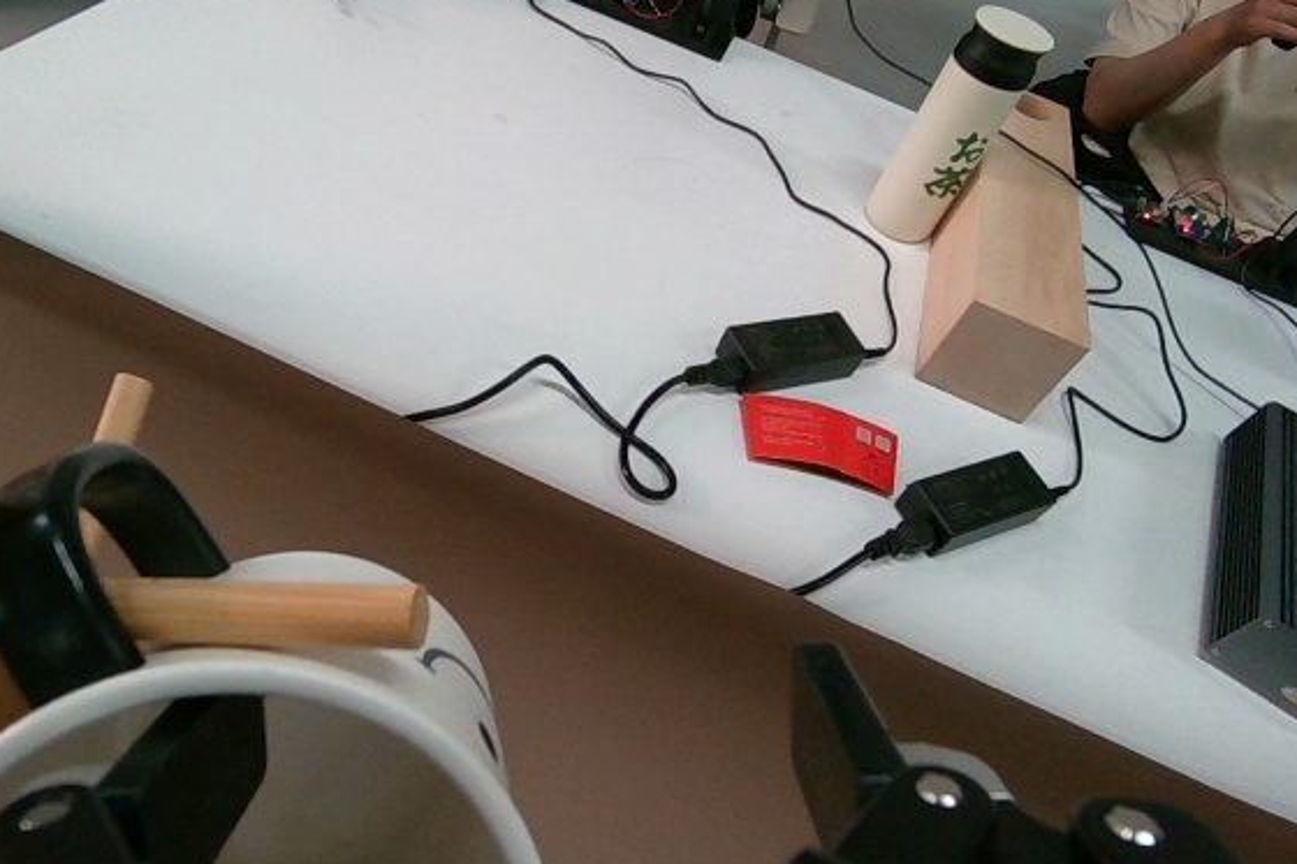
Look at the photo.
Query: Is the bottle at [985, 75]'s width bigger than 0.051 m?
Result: yes
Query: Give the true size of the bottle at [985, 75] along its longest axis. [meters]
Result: 0.217 m
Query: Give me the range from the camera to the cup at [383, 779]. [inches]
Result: 6.7 in
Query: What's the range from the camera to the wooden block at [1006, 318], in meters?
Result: 0.660 m
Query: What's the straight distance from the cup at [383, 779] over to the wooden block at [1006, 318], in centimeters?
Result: 60.8 cm
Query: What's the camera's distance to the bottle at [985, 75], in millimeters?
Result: 738 mm
